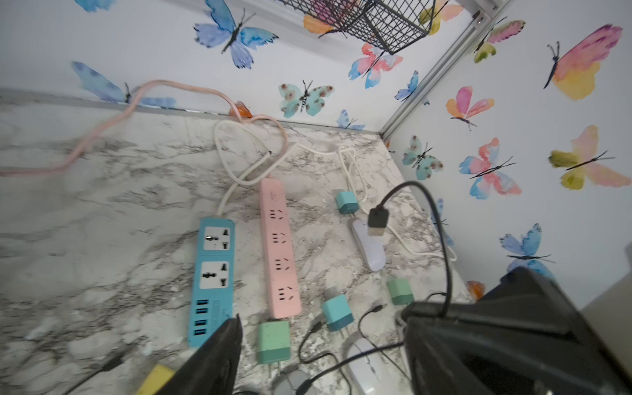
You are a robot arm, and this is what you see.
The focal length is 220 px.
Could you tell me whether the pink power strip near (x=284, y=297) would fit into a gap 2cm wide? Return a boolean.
false
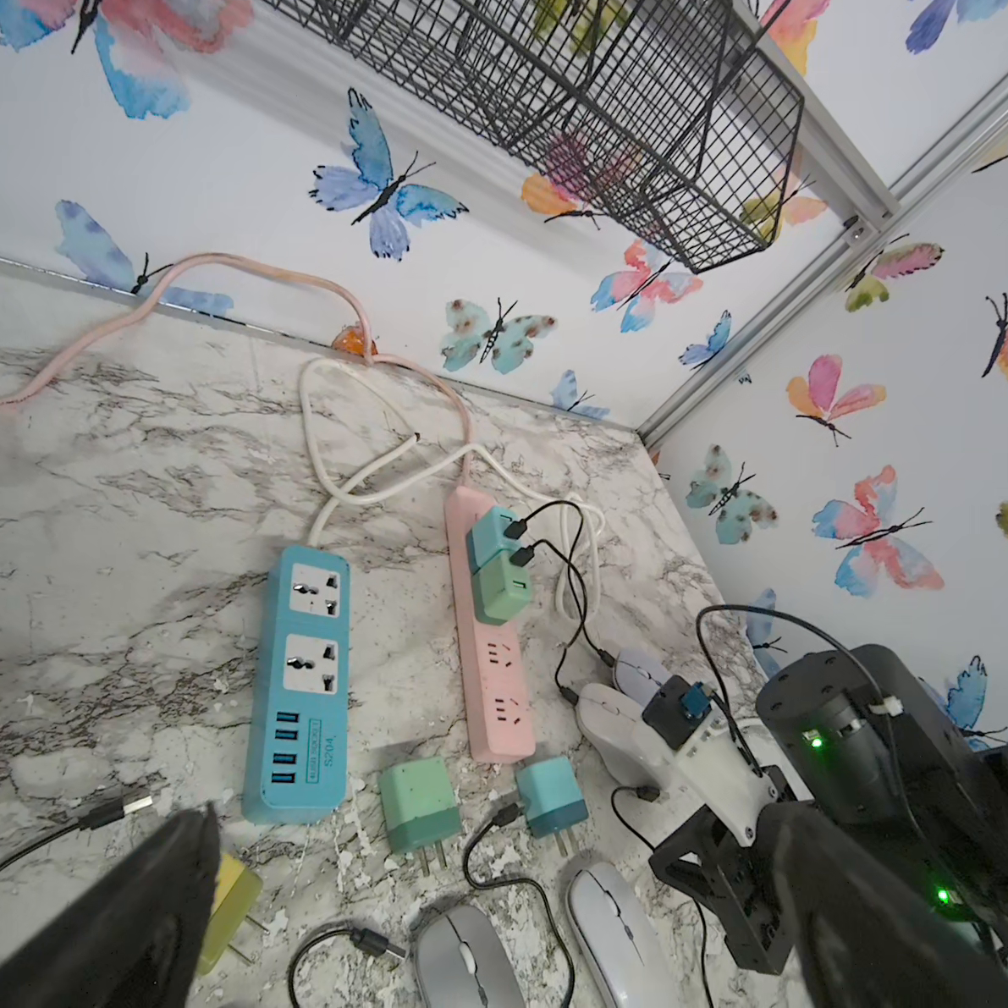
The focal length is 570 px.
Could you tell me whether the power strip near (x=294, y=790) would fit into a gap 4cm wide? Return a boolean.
false
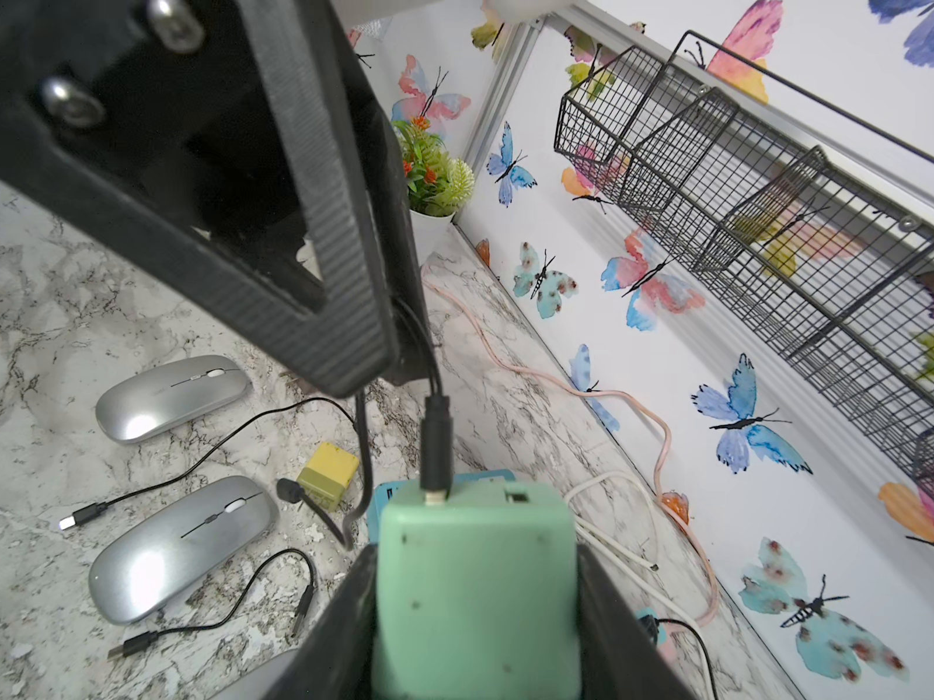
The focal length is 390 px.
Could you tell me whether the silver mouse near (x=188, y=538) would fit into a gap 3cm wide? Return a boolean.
false
